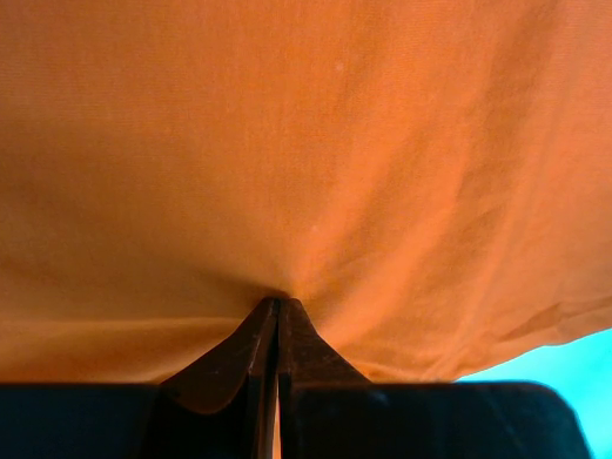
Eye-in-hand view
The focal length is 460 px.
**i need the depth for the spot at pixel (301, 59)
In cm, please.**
11.0

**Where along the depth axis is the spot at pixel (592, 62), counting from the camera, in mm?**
142

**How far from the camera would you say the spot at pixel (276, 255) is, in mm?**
142

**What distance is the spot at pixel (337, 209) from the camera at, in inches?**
5.5

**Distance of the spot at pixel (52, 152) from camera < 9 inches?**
Yes

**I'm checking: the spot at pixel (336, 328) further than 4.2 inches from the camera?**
Yes

